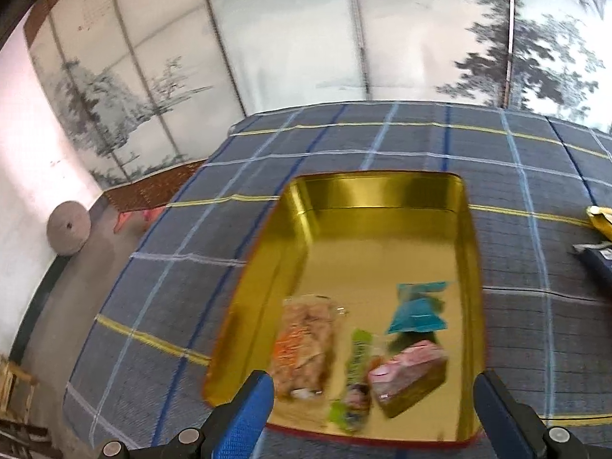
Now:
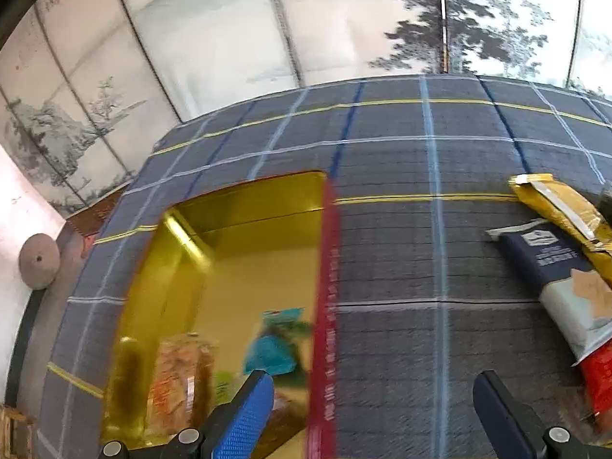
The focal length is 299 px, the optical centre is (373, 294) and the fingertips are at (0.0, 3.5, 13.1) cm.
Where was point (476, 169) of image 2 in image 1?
[556, 197]
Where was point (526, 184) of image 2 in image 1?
[599, 214]
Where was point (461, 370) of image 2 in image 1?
[561, 345]
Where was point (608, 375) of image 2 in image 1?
out of view
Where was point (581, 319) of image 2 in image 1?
out of view
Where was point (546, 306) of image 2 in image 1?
out of view
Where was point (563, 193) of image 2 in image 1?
out of view
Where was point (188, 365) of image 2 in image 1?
[323, 322]
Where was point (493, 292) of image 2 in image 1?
[579, 291]
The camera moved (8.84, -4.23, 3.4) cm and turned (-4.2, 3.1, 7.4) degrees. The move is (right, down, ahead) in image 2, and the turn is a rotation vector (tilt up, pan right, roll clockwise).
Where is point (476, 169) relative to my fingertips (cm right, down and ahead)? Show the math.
Same point in image 1: (556, 197)
Lens distortion: too large to triangulate
Depth by eye ≈ 27.1 cm
Right of the camera ≈ 10.4 cm
Down from the camera ≈ -12.7 cm
Offset = (right, down, depth) − fingertips = (10.4, -12.7, 27.1) − (0.0, 3.5, 13.1) = (10.4, -16.2, 14.0) cm
If I closed now, would that point be between the fingertips? no
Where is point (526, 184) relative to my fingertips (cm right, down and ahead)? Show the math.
Same point in image 1: (599, 214)
Lens distortion: too large to triangulate
Depth by eye ≈ 22.4 cm
Right of the camera ≈ 13.4 cm
Down from the camera ≈ -9.6 cm
Offset = (right, down, depth) − fingertips = (13.4, -9.6, 22.4) − (0.0, 3.5, 13.1) = (13.4, -13.1, 9.3) cm
If I closed now, would that point be between the fingertips? no
